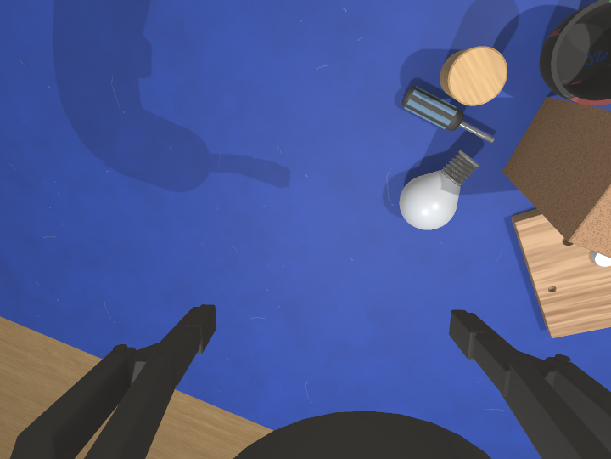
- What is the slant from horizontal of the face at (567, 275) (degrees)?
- 0 degrees.
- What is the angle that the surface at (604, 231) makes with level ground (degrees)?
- 0 degrees.
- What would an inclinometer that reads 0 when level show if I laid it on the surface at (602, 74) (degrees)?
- 74 degrees.
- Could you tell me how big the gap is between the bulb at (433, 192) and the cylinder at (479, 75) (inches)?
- 2 inches.
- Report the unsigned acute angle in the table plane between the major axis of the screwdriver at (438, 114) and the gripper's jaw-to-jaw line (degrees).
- 24 degrees.
